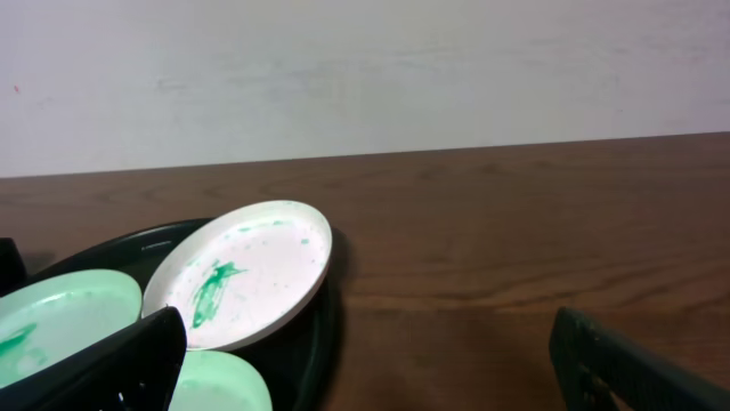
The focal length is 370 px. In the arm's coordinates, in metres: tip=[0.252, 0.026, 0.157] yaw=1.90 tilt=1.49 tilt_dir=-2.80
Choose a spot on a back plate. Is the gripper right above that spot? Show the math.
Back plate: pixel (246, 274)
Going straight down, the gripper lands: below the image
Gap right in the image ≈ -0.134 m
Gap up in the image ≈ 0.212 m
Image right, in the arm's axes = (cos(yaw), sin(yaw)) = (cos(1.90), sin(1.90)) = (-0.323, 0.946)
Image up, in the arm's axes = (-sin(yaw), cos(yaw)) = (-0.946, -0.323)
Move = gap right * image right + gap up * image up = -0.134 * (-0.323, 0.946) + 0.212 * (-0.946, -0.323) = (-0.157, -0.195) m
Goal = tip + move = (0.252, 0.026) + (-0.157, -0.195) = (0.095, -0.169) m
Length of the move = sqrt((-0.157)^2 + (-0.195)^2) = 0.250 m
Lined up (within 0.02 m)? 0.250 >= 0.02, so no
